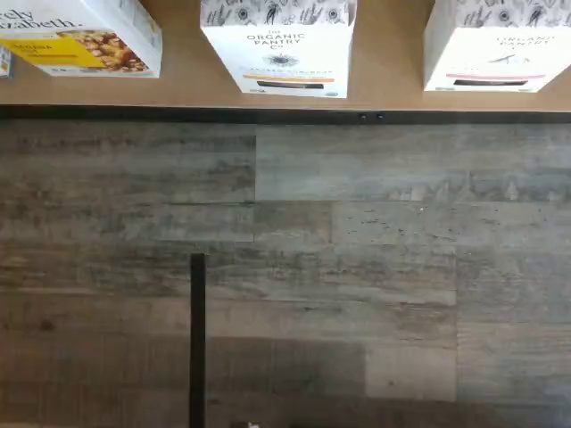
Query: How far from the camera would you say pixel (312, 374) is, in inches? Tell me briefly.
Result: It's about 25.9 inches away.
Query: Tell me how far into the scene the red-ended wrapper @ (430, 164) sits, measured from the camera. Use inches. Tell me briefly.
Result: I don't see a red-ended wrapper.
Query: Answer this for the image: pixel (522, 130) closer to the camera than the white box @ (278, 49)? Write 1 for yes and 0 for no.
Result: 0
Query: Kindly provide the distance between pixel (485, 102) and pixel (417, 388). Use inches. Tell me briefly.
Result: Straight line: 13.3 inches.
